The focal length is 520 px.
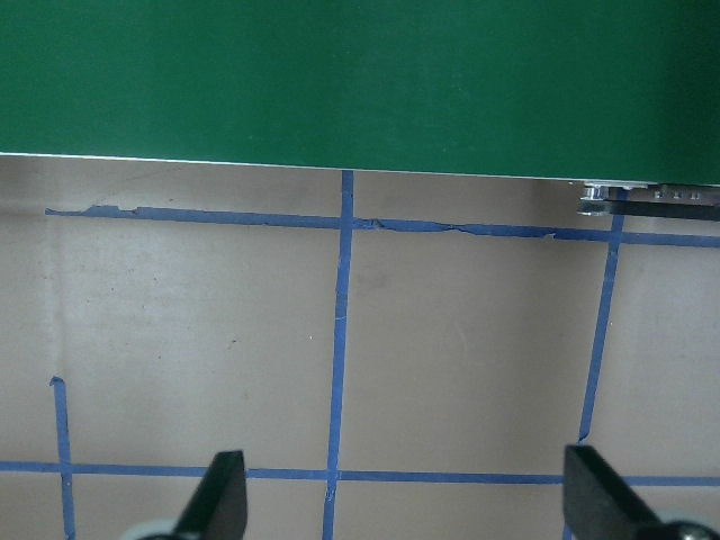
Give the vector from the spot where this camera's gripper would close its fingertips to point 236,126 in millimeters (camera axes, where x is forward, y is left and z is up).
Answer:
(197, 97, 157)

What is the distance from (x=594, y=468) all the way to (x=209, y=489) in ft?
0.307

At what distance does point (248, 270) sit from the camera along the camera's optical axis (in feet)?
1.496

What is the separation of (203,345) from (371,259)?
171mm

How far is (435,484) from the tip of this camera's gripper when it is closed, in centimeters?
38.9

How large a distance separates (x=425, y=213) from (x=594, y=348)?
207mm

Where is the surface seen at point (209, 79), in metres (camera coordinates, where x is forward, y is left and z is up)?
(0.352, 0.102, 0.130)

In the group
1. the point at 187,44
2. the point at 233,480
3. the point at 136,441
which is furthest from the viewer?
the point at 136,441

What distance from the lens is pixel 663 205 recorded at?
39.9 cm

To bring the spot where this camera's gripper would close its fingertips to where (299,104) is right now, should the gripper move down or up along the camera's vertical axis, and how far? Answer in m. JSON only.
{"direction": "up", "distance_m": 0.173}

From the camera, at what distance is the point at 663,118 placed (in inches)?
14.57

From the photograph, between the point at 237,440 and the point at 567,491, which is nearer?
the point at 567,491

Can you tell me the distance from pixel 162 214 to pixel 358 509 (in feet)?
1.104

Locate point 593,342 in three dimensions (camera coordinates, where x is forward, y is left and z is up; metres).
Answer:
(0.487, -0.216, -0.066)

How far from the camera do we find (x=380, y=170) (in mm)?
367

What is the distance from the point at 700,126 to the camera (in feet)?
1.222

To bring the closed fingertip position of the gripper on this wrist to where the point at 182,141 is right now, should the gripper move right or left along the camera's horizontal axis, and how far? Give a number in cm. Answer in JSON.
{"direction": "left", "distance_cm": 13.4}

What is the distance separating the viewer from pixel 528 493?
1.709 ft

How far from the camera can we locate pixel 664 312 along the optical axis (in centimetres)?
48.3

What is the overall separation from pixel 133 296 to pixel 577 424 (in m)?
0.431

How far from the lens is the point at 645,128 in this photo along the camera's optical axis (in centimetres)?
37.1

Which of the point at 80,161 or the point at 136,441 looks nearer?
the point at 80,161

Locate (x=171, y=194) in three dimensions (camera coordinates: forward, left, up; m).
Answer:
(0.437, 0.159, 0.065)

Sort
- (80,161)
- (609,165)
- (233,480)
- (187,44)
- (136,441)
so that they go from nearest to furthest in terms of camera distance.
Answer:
(233,480) < (187,44) < (609,165) < (80,161) < (136,441)

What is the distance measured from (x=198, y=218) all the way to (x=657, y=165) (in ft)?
1.180

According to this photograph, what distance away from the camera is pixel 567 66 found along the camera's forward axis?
0.361m

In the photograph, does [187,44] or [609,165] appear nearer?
[187,44]
